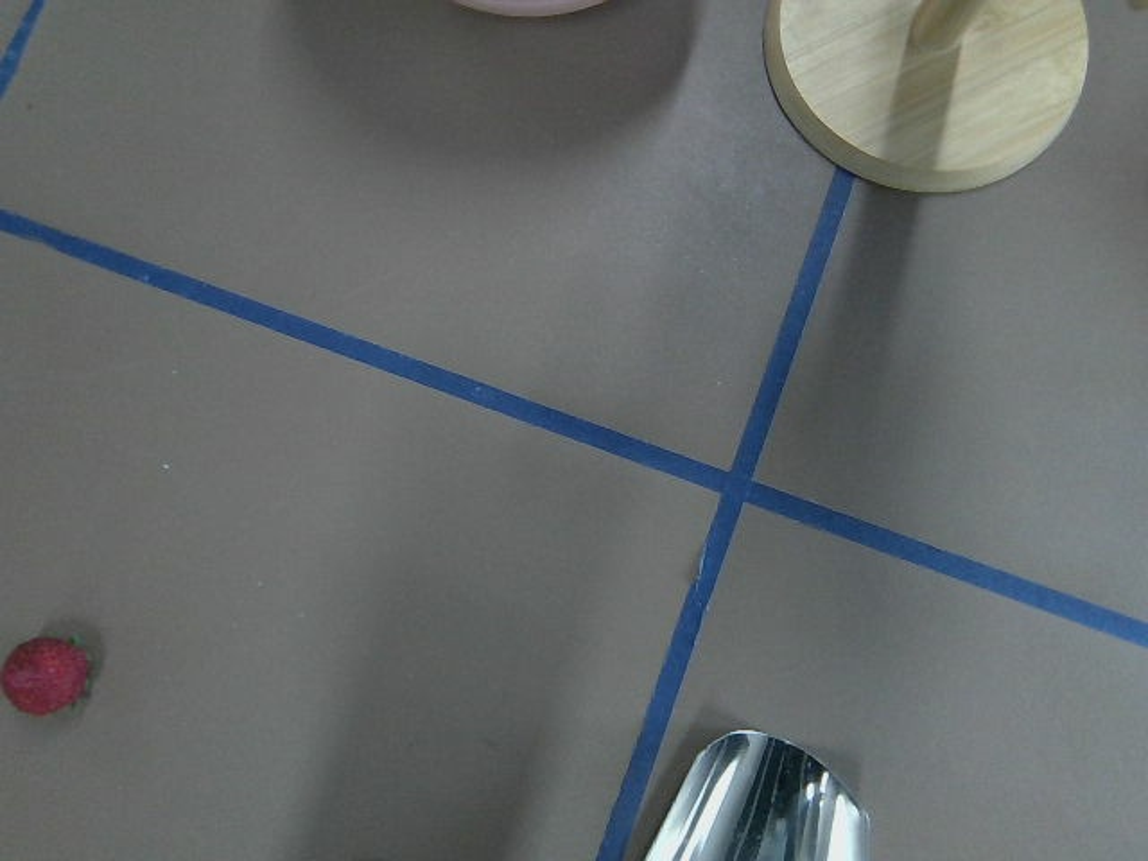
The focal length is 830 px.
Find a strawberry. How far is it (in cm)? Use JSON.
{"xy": [45, 671], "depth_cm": 33.4}
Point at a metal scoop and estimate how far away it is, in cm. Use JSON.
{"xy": [756, 799], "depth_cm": 32.8}
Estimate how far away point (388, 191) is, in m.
0.390
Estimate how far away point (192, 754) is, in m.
0.349
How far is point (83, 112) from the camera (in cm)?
39.9
